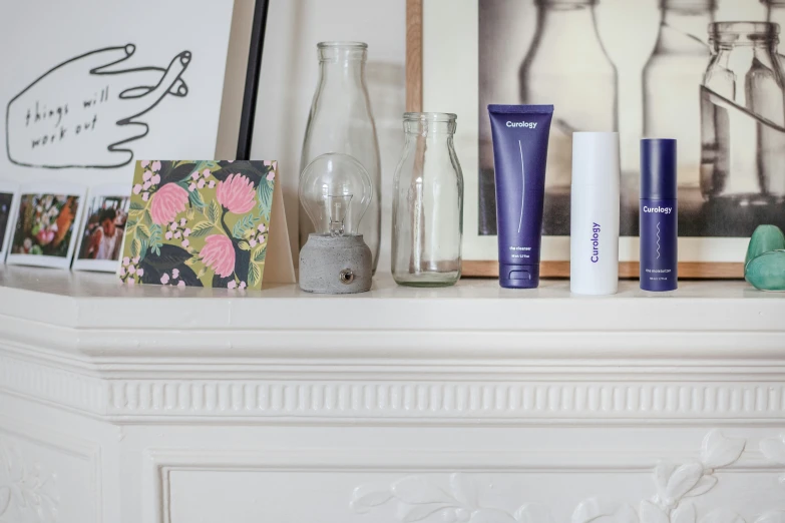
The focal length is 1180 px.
pixel (426, 11) z-depth: 1089 millimetres
true distance pixel (220, 209) to the clear glass bottle at pixel (344, 128): 143 millimetres
camera-to-floral greeting card at pixel (198, 224) distance: 1036 millimetres
the polaroid photo at pixel (102, 228) depth: 1126 millimetres
range to the clear glass bottle at pixel (344, 128): 1090 millimetres
the purple curology tube at pixel (658, 214) range from camera: 993 millimetres
camera range to the white cylindrical bottle at pixel (594, 214): 980 millimetres
